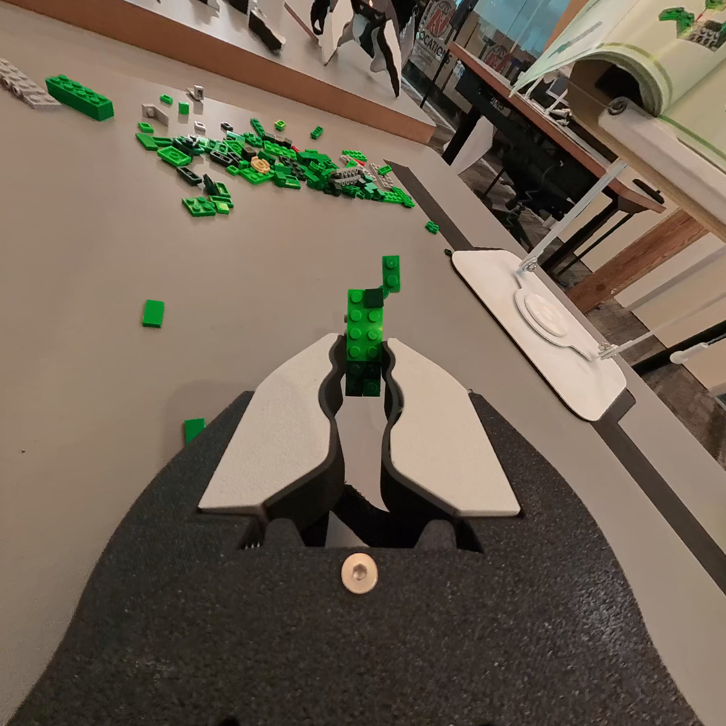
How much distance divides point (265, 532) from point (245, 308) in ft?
0.498

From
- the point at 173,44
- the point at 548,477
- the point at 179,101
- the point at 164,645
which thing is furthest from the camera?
the point at 173,44

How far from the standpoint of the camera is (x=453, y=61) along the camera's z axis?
4.151 m

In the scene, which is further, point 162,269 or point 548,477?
point 162,269

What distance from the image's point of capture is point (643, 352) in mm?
2480

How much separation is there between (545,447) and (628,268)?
2280mm

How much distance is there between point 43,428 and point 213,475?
10.0 cm

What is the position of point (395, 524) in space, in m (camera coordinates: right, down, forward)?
(0.016, 0.082, 0.154)

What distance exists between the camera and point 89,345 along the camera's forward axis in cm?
13.9

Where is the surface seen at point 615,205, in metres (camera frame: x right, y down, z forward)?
(1.160, -0.724, 1.400)

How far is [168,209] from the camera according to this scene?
0.205 meters

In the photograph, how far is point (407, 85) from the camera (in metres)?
4.288

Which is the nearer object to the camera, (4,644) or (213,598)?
(213,598)

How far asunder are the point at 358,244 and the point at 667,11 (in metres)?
0.252

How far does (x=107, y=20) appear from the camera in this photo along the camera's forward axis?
27.9cm

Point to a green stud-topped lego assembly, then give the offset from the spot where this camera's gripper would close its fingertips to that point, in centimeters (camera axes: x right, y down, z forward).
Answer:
(365, 334), offset (0.1, -0.3, -0.9)

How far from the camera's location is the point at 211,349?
0.536 feet

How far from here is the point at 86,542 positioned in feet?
0.345
